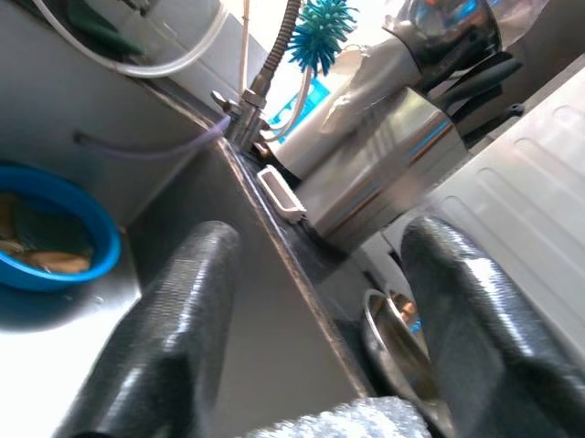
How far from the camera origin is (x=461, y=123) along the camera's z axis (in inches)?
19.95

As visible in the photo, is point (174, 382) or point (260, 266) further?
point (260, 266)

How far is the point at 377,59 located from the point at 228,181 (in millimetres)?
246

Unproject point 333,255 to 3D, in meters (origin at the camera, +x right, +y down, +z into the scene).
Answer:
(0.051, 0.051, 0.491)

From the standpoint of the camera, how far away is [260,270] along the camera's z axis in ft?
1.283

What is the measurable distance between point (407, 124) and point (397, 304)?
222mm

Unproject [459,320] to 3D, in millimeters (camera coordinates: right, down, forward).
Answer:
(31, 20, 69)

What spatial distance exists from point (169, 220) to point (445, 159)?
375 millimetres

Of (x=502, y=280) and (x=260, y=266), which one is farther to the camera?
(x=260, y=266)

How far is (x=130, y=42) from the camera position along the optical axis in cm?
38.7

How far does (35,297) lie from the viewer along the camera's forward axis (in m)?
0.379

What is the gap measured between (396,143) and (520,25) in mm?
197

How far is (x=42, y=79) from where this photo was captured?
371mm

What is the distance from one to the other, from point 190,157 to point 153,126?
6.6 centimetres

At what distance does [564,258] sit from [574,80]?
32.1 centimetres

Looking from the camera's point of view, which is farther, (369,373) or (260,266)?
(260,266)

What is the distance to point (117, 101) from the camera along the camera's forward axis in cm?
42.2

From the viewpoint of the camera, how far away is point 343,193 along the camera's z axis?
469 mm

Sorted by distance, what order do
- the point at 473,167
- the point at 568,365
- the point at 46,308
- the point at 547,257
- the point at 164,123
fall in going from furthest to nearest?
the point at 473,167 → the point at 547,257 → the point at 164,123 → the point at 46,308 → the point at 568,365

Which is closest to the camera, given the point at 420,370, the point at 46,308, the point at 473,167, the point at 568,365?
the point at 568,365

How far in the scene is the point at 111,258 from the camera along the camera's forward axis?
429 millimetres

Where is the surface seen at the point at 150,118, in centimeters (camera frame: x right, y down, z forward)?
(-18.2, -12.6, 45.4)

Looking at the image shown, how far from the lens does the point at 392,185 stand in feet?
1.536
